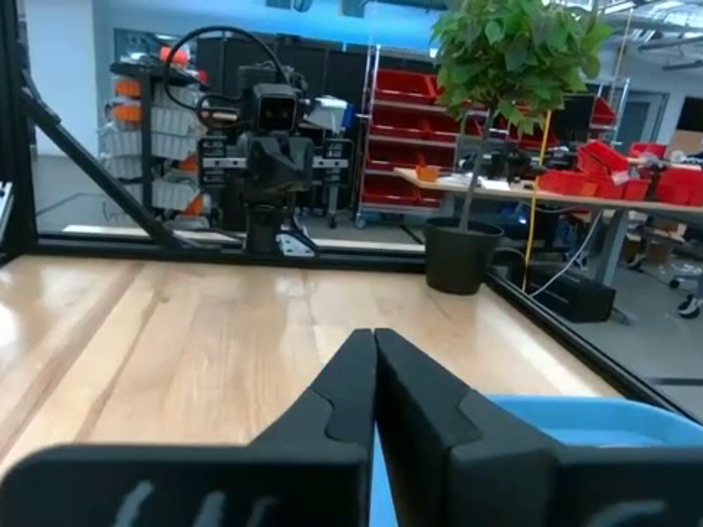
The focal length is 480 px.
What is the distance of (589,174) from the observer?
2.618 metres

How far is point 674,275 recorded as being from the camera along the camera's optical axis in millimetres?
3731

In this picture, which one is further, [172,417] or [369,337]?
[172,417]

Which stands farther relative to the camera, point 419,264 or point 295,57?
point 295,57

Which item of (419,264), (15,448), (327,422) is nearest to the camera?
(327,422)

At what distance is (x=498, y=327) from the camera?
24.16 inches

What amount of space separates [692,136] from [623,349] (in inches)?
78.21

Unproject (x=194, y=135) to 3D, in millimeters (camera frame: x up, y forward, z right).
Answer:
(688, 2508, -847)

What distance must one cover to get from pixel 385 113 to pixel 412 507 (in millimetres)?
4168

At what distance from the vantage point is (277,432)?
0.061m

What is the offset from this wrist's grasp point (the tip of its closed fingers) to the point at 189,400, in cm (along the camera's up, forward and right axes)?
(-9.4, 27.5, -13.8)

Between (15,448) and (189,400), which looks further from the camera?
(189,400)

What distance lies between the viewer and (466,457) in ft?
0.182

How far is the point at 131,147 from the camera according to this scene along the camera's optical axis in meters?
2.379

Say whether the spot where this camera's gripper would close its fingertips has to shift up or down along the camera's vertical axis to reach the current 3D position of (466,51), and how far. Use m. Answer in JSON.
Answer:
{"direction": "up", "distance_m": 0.274}

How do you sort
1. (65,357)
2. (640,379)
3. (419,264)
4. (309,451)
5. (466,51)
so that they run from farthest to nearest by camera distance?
(419,264) > (466,51) > (640,379) > (65,357) > (309,451)

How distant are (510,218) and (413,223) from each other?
2.929 feet

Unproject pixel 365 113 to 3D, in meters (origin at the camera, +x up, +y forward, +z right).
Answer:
(1.238, 3.943, 0.110)

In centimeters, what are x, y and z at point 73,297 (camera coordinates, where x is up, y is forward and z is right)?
(-4.1, 54.4, -33.1)

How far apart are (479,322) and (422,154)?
12.084 ft

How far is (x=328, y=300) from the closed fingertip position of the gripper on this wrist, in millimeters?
521

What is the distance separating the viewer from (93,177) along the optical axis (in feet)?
2.141

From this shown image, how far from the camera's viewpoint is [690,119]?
4964 mm

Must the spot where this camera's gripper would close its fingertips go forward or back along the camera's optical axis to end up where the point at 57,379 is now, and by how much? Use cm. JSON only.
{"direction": "forward", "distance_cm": 27.7}

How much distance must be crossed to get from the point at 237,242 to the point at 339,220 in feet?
11.168

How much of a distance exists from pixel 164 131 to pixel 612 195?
2.417 metres

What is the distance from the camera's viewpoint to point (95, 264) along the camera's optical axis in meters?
0.659
